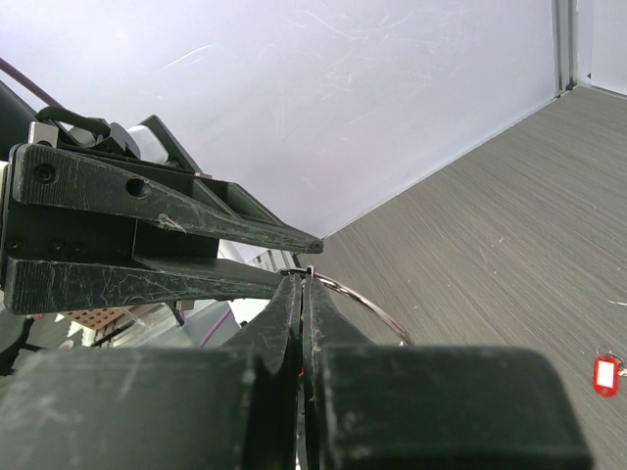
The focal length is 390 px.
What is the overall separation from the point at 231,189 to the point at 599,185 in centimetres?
66.7

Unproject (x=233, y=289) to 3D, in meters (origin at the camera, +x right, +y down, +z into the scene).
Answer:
(-0.032, 0.021, 0.165)

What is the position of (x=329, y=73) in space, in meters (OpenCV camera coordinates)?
(0.040, -0.311, 0.719)

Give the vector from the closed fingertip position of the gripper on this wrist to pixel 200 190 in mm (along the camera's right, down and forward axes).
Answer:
(-52, -43, 45)

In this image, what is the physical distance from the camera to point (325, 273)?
782 millimetres

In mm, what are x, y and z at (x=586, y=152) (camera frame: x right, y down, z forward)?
(499, -157, 683)

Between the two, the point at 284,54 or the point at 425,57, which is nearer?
the point at 284,54

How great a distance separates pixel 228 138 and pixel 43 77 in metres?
0.307

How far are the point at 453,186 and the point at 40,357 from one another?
0.820 m

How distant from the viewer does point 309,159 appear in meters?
0.809

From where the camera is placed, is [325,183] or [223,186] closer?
[223,186]

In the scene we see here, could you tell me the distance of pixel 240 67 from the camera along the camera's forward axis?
673 mm

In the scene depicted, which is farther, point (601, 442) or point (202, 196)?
point (601, 442)

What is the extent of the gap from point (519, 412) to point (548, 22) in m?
0.984

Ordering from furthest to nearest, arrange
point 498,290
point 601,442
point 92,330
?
point 92,330
point 498,290
point 601,442

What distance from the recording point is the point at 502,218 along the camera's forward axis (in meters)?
0.672

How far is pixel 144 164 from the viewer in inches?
7.45

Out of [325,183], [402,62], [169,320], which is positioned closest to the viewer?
[402,62]

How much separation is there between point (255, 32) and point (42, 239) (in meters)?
0.606

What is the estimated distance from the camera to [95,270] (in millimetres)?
157

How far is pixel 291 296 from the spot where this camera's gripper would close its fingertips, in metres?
0.031

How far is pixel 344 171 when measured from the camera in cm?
84.9

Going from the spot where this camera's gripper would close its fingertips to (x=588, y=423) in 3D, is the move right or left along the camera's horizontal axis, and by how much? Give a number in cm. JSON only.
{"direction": "right", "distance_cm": 31.8}

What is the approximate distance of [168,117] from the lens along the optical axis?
68.9cm

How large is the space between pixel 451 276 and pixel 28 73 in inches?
29.52

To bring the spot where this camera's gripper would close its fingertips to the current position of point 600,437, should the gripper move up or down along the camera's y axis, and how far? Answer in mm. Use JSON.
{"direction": "down", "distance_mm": 199}

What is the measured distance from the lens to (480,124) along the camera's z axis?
868mm
